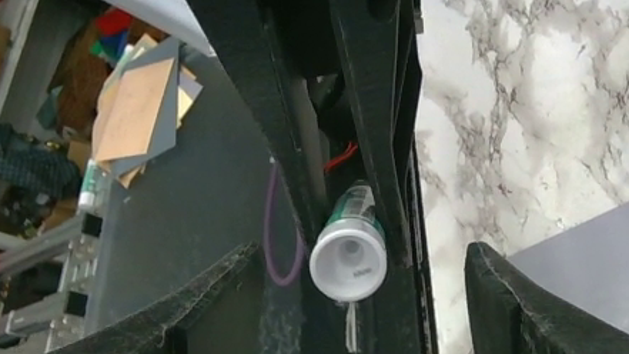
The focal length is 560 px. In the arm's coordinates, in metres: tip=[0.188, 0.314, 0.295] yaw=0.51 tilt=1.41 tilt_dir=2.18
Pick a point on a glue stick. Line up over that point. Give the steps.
Glue stick: at (347, 263)
Spot straight below the gripper: (371, 259)
Error right in the picture ≈ -0.007 m
Error up in the picture ≈ 0.000 m
Picture right, in the arm's axes = (cos(yaw), sin(yaw)) = (cos(0.51), sin(0.51)) = (0.873, 0.488)
Picture up, in the arm's axes = (-sin(yaw), cos(yaw)) = (-0.488, 0.873)
Move = error right × picture right + error up × picture up = -0.007 × (0.873, 0.488) + 0.000 × (-0.488, 0.873) = (-0.006, -0.003) m
Goal = tip + move = (0.188, 0.314) + (-0.006, -0.003) = (0.182, 0.311) m
Distance to move = √((-0.006)² + (-0.003)²) = 0.007 m
Lined up already (within 0.02 m)? 0.007 < 0.02, so yes
